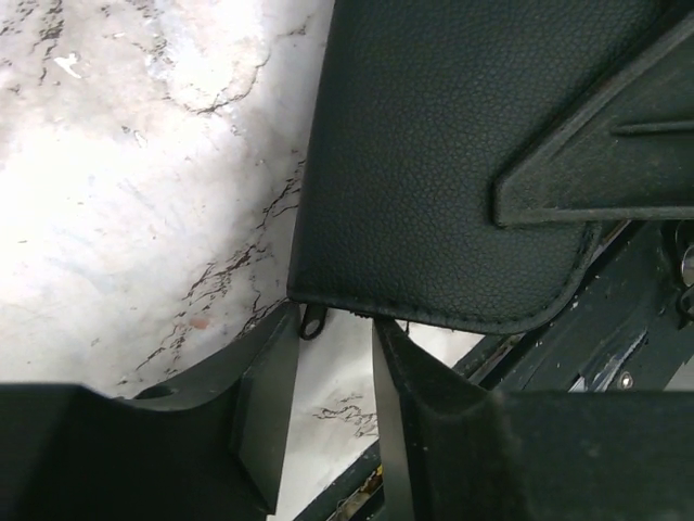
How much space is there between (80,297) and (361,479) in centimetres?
14.7

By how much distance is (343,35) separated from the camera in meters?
0.119

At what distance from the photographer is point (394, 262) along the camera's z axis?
12.2 centimetres

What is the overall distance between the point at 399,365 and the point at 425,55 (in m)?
0.082

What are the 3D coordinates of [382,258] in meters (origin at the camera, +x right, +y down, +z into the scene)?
(0.009, -0.002, 0.122)

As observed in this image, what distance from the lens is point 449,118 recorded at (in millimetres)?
116

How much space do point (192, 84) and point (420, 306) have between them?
3.90 inches

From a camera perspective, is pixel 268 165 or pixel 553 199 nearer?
pixel 553 199

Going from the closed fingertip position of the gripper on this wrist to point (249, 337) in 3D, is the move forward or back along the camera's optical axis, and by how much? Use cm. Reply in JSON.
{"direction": "back", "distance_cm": 3.7}

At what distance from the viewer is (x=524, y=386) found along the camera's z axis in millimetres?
234

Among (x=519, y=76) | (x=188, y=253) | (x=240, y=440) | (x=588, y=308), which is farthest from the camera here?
(x=588, y=308)

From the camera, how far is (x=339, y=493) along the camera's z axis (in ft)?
0.632

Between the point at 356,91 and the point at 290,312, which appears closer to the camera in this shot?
the point at 356,91

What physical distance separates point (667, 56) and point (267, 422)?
141mm

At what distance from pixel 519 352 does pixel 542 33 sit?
0.171 meters

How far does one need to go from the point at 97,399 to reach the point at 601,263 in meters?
0.285

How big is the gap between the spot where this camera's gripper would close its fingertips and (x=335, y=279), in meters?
0.030

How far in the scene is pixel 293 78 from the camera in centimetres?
14.9

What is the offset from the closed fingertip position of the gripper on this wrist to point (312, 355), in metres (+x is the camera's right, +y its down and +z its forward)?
(-0.008, 0.016, 0.016)

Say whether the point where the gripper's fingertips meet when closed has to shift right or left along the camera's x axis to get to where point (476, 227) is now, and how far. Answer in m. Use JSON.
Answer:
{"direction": "right", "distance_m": 0.042}

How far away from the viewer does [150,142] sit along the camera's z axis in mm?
129

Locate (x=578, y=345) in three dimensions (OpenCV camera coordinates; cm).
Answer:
(13.8, 4.8, 25.4)

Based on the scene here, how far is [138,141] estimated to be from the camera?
0.419 feet

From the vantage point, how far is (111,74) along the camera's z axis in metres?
0.122

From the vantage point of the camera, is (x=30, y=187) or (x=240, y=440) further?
(x=30, y=187)

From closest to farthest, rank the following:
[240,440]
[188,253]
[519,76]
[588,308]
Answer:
[240,440], [519,76], [188,253], [588,308]

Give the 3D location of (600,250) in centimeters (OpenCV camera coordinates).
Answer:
(15.7, -1.0, 26.3)
